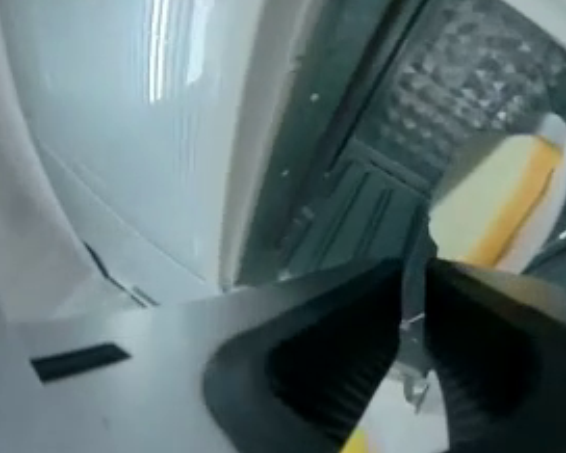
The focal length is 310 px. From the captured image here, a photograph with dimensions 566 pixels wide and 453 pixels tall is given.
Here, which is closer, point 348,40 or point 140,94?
point 348,40

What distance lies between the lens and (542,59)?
0.20m

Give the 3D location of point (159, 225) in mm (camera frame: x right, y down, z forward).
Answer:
(-428, 11, 1187)

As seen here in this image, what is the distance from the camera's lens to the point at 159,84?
61.4cm

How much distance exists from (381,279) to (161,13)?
579 mm

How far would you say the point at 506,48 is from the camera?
8.39 inches

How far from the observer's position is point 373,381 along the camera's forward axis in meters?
0.11

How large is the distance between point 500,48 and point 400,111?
5.62 inches

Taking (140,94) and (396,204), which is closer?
(396,204)

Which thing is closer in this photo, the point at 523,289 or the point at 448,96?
the point at 523,289

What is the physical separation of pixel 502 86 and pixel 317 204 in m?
0.25

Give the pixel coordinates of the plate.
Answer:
(500,190)

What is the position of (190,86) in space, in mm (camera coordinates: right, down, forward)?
(-182, -239, 565)

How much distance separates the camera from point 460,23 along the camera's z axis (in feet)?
0.73

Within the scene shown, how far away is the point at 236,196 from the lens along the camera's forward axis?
177mm

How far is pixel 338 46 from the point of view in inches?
5.08

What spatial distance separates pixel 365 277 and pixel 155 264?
5.490 feet

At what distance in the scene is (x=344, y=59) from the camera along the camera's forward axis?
137 mm
